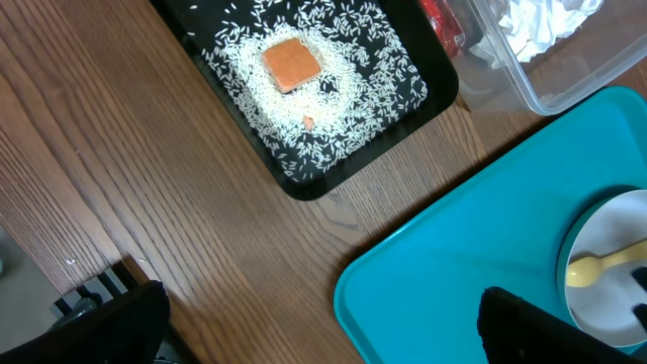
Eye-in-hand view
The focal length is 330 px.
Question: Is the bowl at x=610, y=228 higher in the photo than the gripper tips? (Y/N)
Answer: Y.

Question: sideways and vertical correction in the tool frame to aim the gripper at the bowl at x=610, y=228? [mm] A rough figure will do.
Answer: Right by 335 mm, down by 143 mm.

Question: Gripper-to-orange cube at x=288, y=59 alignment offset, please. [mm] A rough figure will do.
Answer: Left by 31 mm, up by 44 mm.

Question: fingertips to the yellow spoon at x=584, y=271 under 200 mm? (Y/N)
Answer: N.

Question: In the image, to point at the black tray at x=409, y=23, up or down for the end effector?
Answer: Up.

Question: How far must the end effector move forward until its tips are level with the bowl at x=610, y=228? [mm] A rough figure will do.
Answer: Around 250 mm.

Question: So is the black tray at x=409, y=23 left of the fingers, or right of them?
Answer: Right.

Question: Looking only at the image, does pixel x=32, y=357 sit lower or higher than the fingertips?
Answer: Lower.

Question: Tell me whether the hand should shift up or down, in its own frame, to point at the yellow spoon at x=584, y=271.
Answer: Down.

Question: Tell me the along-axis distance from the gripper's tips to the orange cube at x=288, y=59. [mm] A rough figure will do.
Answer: Around 228 mm.

